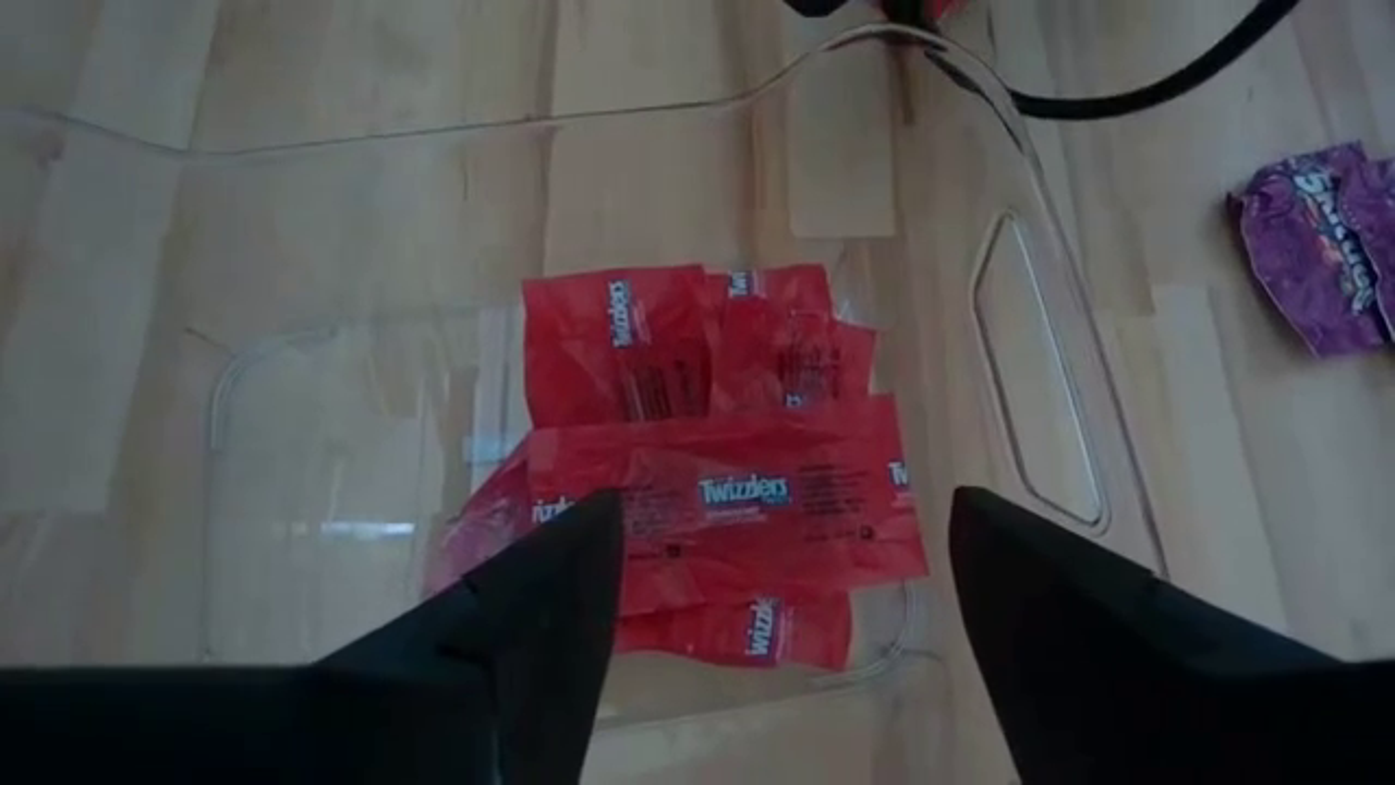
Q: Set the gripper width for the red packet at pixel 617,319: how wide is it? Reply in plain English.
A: I'd put it at 59 mm.
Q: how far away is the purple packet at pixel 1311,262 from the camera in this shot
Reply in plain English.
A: Its depth is about 266 mm.
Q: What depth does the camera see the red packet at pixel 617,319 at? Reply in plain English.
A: I'd say 233 mm.
